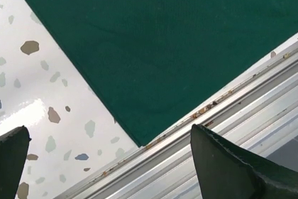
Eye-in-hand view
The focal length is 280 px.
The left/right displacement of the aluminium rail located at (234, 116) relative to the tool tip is 15.5 cm to the right.
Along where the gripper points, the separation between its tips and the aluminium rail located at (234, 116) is 13.0 cm.
